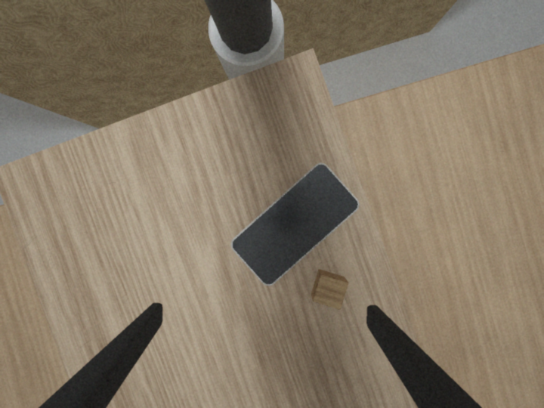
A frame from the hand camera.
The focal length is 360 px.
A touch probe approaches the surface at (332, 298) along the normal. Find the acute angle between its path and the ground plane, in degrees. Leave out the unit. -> 90
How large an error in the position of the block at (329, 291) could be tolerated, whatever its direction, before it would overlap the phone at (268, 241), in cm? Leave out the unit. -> 2
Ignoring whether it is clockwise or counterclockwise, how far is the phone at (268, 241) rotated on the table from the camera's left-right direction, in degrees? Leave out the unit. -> 42
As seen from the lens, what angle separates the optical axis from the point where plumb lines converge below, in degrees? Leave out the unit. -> 3
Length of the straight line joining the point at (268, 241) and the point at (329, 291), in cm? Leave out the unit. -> 9
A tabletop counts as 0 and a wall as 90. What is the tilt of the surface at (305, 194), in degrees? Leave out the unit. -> 0
